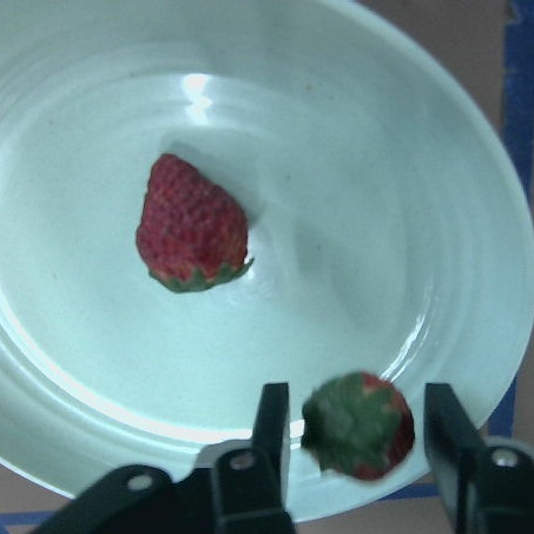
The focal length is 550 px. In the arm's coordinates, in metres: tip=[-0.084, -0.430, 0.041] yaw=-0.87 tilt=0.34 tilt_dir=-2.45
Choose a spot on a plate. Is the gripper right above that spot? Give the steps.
Plate: at (428, 236)
Spot straight below the gripper: (359, 414)
Error right in the picture ≈ 0.021 m
Error up in the picture ≈ 0.039 m
Picture right, in the arm's axes = (cos(yaw), sin(yaw)) = (cos(-0.87), sin(-0.87)) = (0.645, -0.764)
Picture up, in the arm's axes = (-sin(yaw), cos(yaw)) = (0.764, 0.645)
Move = error right × picture right + error up × picture up = 0.021 × (0.645, -0.764) + 0.039 × (0.764, 0.645) = (0.043, 0.009) m
New position = tip + move = (-0.084, -0.430) + (0.043, 0.009) = (-0.041, -0.421) m
Distance to move = √(0.043² + 0.009²) = 0.044 m
Lined up (within 0.02 m)? 0.044 ≥ 0.02, so no
